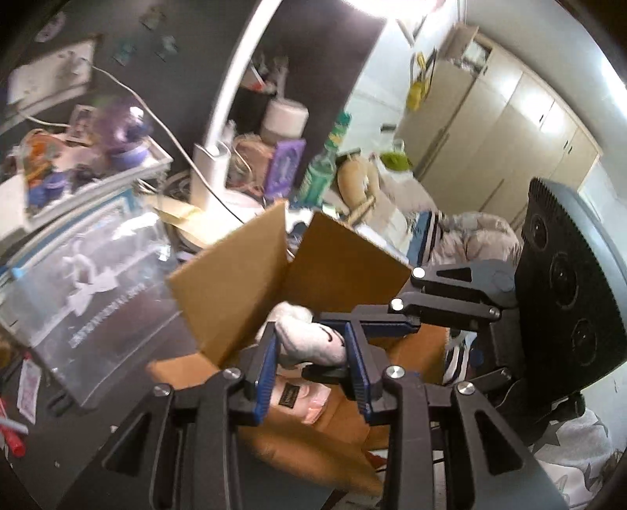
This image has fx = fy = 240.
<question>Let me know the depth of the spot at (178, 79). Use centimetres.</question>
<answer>29.0 cm</answer>
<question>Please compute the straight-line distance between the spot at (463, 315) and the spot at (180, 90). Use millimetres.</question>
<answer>528 mm</answer>
